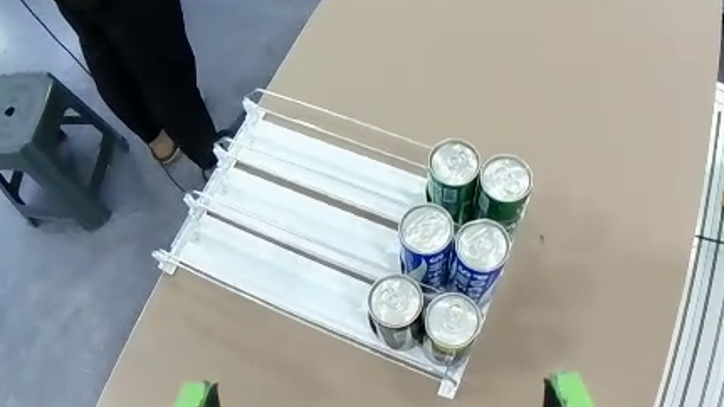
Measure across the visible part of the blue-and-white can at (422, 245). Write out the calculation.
Physical span ~ 4.7 cm
Endpoints: (400, 243), (450, 248)
Apparent span = sqrt((450 - 400)**2 + (248 - 243)**2) = 50 px
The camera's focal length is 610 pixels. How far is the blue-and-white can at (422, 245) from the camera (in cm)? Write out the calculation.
Depth = focal length * physical span / apparent span = 610 * 4.7 / 50 = 57.3 cm
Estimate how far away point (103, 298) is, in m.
1.62
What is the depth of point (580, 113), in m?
0.77
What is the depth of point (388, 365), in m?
0.65
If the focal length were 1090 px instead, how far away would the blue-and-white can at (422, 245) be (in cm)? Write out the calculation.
Depth = focal length * physical span / apparent span = 1090 * 4.7 / 50 = 102.5 cm
